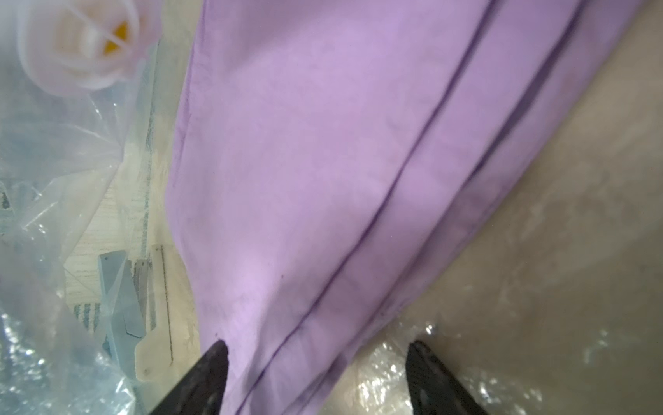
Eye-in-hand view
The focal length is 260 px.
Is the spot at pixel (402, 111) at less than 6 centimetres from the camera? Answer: No
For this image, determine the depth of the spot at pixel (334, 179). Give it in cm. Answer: 10.1
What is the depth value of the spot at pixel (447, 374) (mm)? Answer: 79
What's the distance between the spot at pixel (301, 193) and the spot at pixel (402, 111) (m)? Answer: 0.050
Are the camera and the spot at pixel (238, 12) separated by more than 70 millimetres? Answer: Yes
